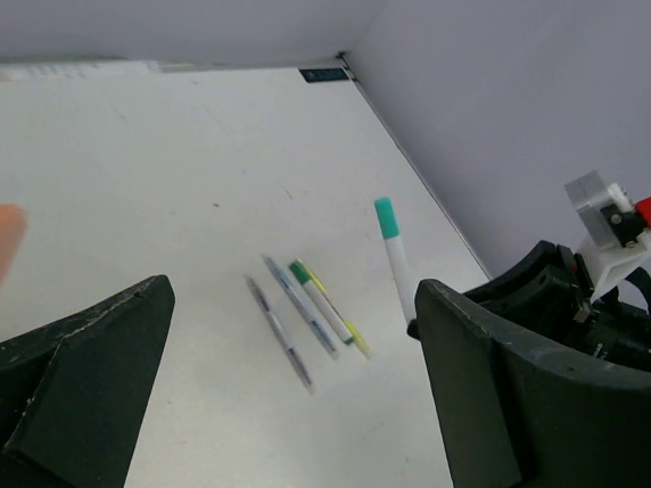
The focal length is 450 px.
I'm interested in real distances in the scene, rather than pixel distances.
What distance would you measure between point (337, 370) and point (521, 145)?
18.13 inches

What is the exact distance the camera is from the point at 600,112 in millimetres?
624

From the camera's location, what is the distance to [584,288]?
0.978 ft

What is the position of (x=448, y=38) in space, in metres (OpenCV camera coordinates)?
(0.205, -0.342, 0.741)

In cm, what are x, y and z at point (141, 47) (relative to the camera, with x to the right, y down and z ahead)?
(-25.5, -27.2, 60.0)

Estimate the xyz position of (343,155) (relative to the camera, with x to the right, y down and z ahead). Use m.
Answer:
(0.028, -0.142, 0.716)

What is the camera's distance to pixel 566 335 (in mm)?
300

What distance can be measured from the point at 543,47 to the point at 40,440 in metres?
0.75

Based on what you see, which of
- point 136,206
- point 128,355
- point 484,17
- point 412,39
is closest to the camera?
point 128,355

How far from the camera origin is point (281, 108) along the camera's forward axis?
694 millimetres

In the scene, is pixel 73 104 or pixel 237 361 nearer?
pixel 237 361

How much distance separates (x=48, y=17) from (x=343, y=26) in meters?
0.48

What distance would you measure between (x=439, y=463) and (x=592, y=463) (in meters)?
0.54

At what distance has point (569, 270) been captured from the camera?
31.1 cm

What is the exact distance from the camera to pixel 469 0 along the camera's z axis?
0.70 m

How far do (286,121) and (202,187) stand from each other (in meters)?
0.20

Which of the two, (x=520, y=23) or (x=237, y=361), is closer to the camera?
(x=237, y=361)

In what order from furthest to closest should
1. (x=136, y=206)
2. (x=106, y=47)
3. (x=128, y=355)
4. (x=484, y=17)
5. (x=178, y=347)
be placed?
(x=484, y=17), (x=106, y=47), (x=136, y=206), (x=178, y=347), (x=128, y=355)

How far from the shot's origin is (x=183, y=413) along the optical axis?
42.2 cm

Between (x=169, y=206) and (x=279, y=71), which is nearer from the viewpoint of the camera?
(x=169, y=206)

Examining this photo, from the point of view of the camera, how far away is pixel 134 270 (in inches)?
18.15

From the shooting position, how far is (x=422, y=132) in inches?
32.47

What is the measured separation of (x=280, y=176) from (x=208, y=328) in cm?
24.6
